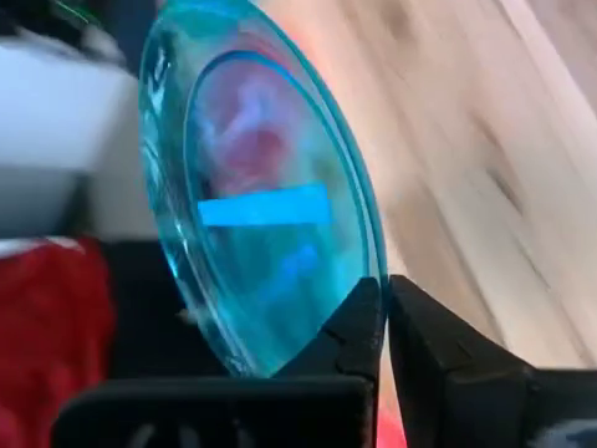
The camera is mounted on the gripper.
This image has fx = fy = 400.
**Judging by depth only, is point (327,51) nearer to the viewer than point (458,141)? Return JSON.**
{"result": false}

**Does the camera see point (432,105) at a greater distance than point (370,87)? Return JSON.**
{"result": false}

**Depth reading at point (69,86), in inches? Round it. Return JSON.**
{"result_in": 115}

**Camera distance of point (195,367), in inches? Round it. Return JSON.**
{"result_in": 22}

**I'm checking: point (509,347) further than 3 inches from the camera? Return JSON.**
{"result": true}

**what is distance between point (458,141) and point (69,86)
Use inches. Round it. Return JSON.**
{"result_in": 129}

